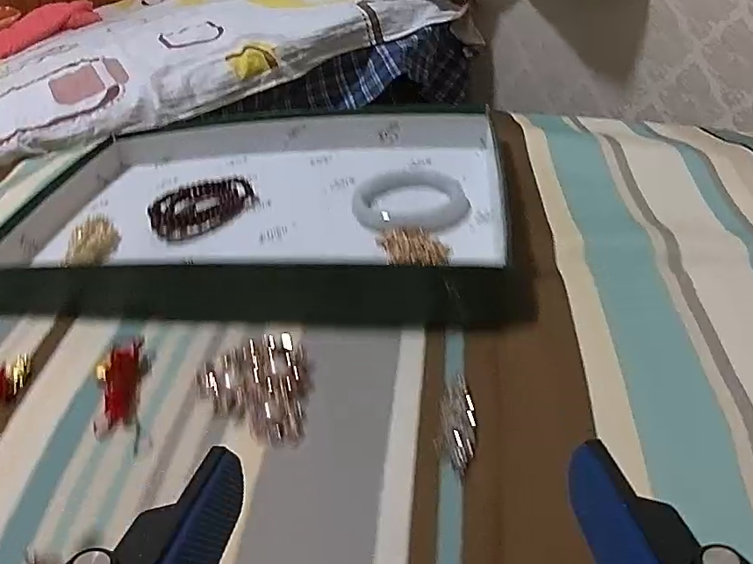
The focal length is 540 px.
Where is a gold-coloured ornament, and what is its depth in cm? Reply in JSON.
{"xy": [406, 245], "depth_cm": 28.5}
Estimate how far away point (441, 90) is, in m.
1.016
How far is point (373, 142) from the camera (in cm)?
39.7
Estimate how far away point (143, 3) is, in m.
1.892
